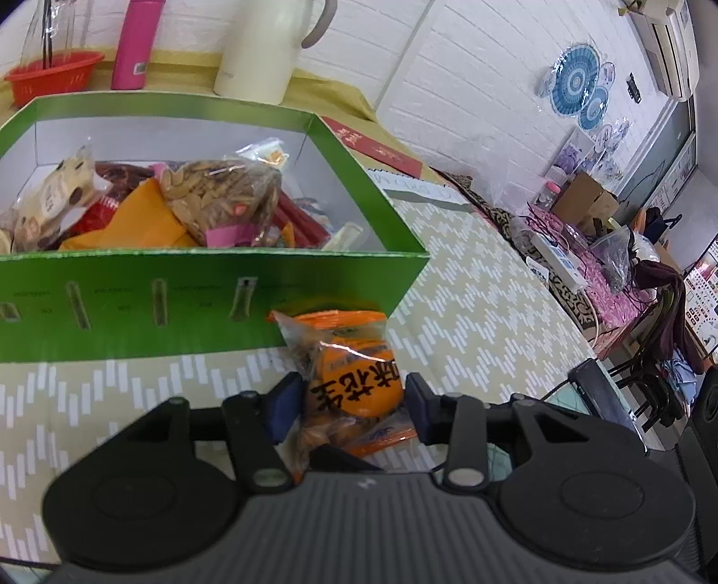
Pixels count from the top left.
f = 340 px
What distance separates point 510,193 from the camera? [meters] Just the number. Answer: 0.890
depth of point 124,108
[meters] Just the number. Answer: 0.188
What depth would a depth sensor at the camera report for point 443,216? [meters] Just the number. Answer: 0.407
How far away from the viewer does point 394,303 sit? [meters] Just the number. Answer: 0.192
depth of point 535,113
[meters] Just the number. Answer: 0.903
If you stretched a string from point 124,108 straight to point 535,113, how long would it be? [meters] Just the number. Answer: 1.143
From where this photo was taken, how far away is point 405,95? [meters] Just the number. Answer: 0.701
